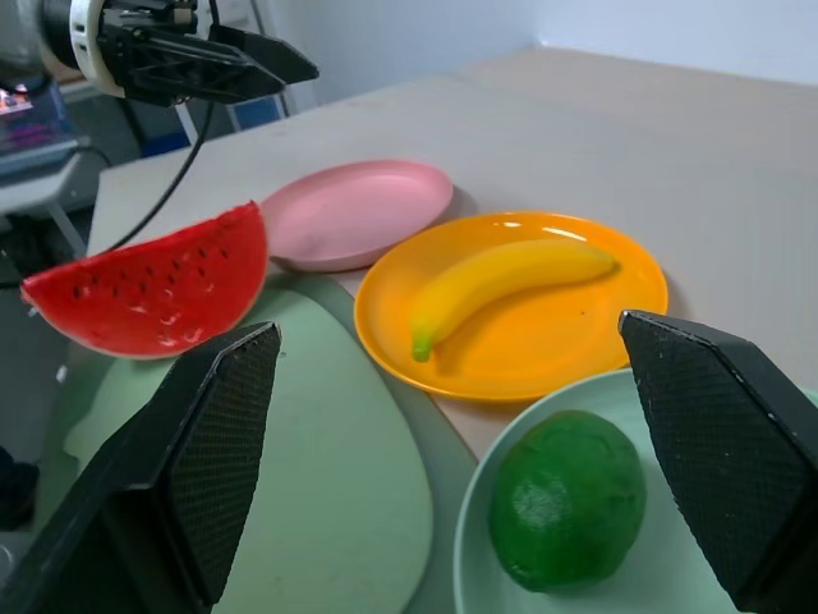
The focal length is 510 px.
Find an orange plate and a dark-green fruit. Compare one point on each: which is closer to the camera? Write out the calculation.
Orange plate: at (534, 342), depth ≈ 30.4 cm
Dark-green fruit: at (566, 514), depth ≈ 17.6 cm
Depths: 17.6 < 30.4
Answer: dark-green fruit
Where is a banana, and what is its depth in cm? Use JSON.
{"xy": [506, 269], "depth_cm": 33.4}
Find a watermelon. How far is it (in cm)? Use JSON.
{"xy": [151, 299], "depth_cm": 33.3}
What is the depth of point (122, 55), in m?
0.295
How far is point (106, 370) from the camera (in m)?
0.357
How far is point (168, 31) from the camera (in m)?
0.296
